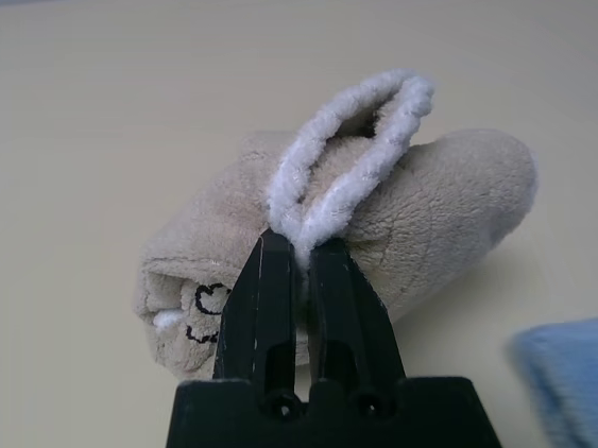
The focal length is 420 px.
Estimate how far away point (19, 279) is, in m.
0.293
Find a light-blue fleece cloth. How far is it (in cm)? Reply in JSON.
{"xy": [557, 355], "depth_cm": 19.9}
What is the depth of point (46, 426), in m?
0.215
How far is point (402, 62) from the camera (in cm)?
47.5
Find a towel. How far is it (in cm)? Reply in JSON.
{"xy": [426, 208], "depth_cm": 12.9}
